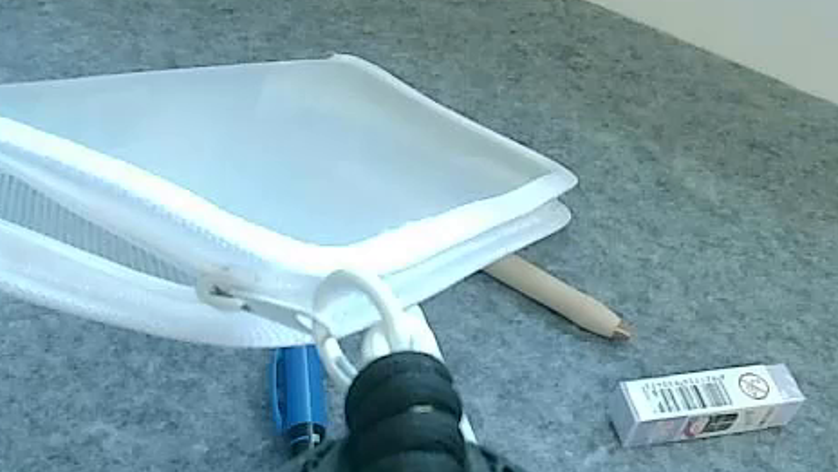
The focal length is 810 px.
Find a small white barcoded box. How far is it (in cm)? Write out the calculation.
Position in the image: (734, 400)
Endpoints: (611, 417), (798, 391)
Span in pixels = sqrt((798 - 611)^2 + (417 - 391)^2) = 189 px
True span ≈ 6.1 cm
Distance from the camera = focal length * true span / span in pixels = 810 * 6.1 / 189 = 26.1 cm
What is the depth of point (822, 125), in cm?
40.4
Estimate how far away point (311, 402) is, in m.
0.238
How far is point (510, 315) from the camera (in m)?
0.289
